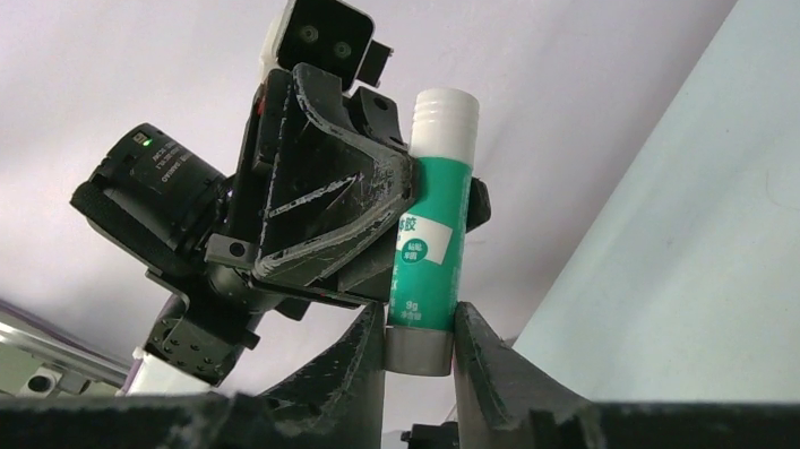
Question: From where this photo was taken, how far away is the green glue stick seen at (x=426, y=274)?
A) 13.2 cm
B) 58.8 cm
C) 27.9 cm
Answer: A

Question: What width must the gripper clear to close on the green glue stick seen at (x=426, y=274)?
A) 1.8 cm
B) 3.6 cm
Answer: A

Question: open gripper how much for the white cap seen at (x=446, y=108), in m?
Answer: 0.018 m

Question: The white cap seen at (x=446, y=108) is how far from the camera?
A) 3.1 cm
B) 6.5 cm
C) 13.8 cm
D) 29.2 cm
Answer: C

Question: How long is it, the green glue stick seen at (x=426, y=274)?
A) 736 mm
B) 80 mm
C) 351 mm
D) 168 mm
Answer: B

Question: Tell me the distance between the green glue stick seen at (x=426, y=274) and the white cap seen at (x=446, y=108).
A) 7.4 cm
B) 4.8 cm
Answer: B

